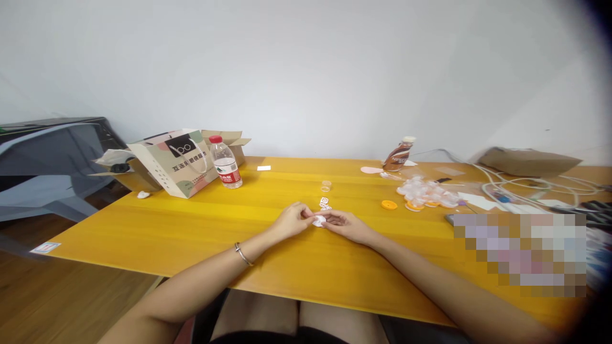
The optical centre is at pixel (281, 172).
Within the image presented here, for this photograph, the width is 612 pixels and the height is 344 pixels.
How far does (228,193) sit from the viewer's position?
49.1 cm

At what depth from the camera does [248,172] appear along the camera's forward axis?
0.605 m

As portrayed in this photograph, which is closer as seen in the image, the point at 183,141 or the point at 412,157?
the point at 183,141

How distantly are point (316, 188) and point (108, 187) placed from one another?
194.7 centimetres

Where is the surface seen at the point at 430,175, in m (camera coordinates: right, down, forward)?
(0.535, 0.012, 0.539)

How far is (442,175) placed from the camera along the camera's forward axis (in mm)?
536

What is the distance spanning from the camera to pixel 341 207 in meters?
0.412

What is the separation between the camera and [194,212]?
1.342 ft

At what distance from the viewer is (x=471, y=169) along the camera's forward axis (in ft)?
1.880

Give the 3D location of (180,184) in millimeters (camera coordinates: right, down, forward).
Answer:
(-291, 46, 437)

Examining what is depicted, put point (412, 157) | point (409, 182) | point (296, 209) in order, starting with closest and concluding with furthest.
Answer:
point (296, 209), point (409, 182), point (412, 157)

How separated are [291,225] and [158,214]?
35.7 centimetres

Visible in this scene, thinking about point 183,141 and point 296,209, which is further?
point 183,141

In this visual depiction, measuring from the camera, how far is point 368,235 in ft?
0.915

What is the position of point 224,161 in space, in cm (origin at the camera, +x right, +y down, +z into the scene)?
(-16.9, -4.3, 45.3)

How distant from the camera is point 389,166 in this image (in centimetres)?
56.9

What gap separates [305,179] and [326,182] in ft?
0.312

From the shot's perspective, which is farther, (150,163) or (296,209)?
(150,163)

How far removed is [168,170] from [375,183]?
633 mm

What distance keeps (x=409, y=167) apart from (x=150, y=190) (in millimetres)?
960

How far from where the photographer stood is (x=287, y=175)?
570 mm

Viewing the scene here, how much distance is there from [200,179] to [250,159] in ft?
0.884

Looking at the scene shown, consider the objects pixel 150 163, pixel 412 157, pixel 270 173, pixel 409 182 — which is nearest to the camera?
pixel 150 163
